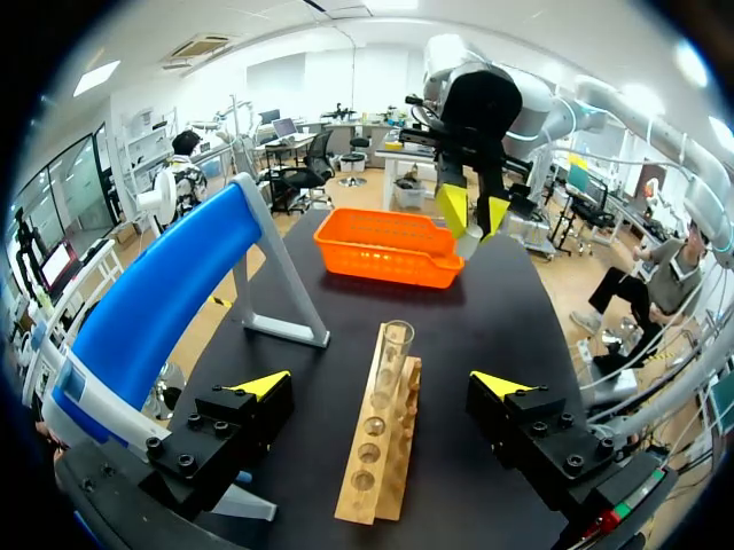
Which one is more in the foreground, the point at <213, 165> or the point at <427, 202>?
point at <427, 202>

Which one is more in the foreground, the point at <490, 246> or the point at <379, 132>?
point at <490, 246>

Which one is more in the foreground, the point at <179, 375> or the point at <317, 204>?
point at <179, 375>

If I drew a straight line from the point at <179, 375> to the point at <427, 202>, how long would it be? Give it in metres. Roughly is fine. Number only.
2.9

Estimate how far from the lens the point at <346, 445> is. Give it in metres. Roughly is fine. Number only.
0.3

